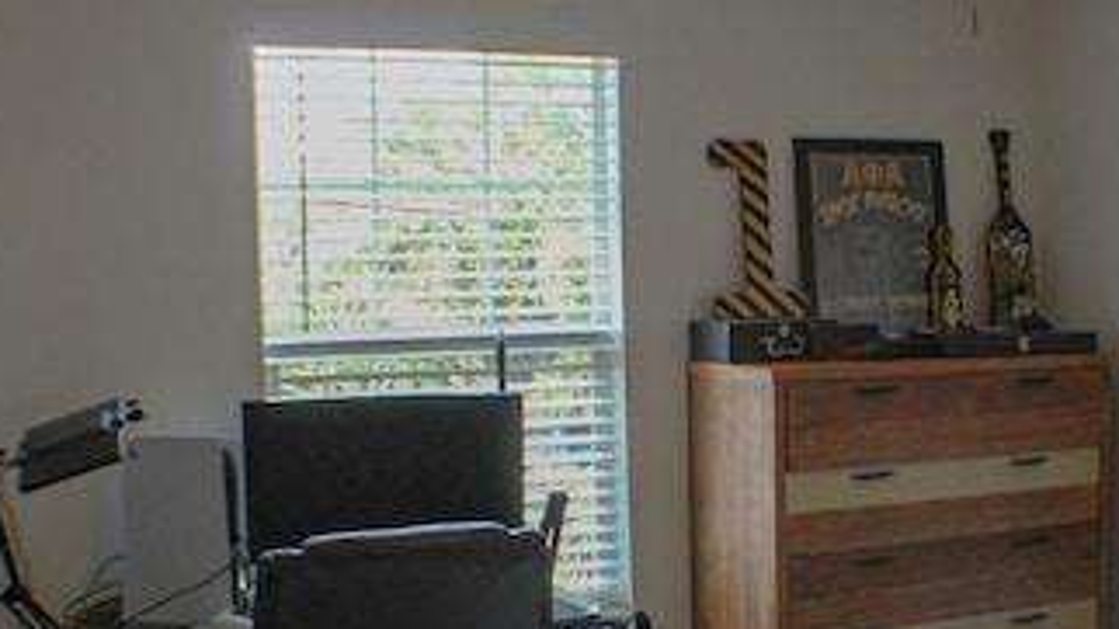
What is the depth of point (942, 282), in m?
4.320
